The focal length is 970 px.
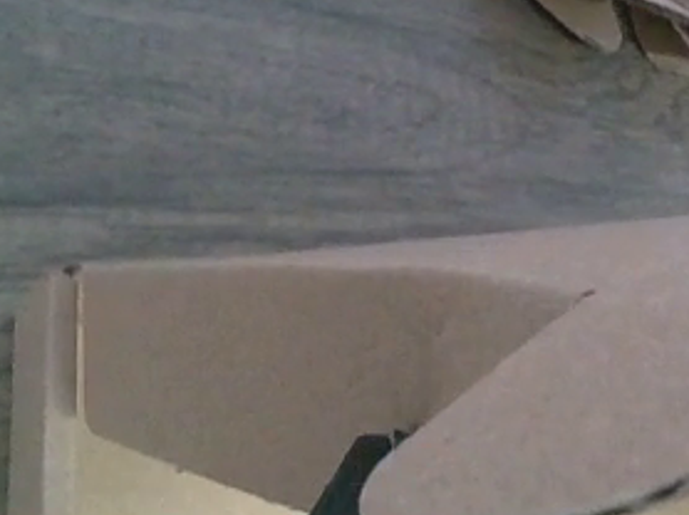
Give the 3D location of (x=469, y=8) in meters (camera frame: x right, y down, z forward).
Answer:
(0.041, -0.081, 0.307)

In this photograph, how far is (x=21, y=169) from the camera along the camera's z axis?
0.22m

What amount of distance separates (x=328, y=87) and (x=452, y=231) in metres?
0.05

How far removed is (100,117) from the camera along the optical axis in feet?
0.76

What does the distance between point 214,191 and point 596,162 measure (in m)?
0.14

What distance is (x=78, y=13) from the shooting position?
0.24 meters

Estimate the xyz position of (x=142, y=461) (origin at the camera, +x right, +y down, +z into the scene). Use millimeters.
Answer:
(-42, 43, 216)

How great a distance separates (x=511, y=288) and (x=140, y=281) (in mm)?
90

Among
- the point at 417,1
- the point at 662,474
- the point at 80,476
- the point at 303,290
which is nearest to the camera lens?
the point at 662,474

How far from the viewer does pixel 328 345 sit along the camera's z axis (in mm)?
123

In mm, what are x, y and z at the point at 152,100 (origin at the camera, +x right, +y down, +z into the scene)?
(-47, -39, 239)

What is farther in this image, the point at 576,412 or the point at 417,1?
the point at 417,1

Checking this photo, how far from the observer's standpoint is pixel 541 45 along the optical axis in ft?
1.05

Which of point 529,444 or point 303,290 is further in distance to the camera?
point 303,290

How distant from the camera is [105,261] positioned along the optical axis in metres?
0.22

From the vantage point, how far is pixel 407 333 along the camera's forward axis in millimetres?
110

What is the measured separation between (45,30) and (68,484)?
10.5 centimetres

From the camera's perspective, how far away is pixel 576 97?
32.0cm

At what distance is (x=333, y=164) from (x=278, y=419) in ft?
0.45

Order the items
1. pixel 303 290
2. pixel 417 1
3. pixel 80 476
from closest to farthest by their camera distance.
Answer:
pixel 303 290 < pixel 80 476 < pixel 417 1

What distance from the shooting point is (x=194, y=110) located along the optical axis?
24.5 centimetres

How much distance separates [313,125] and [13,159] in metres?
0.08
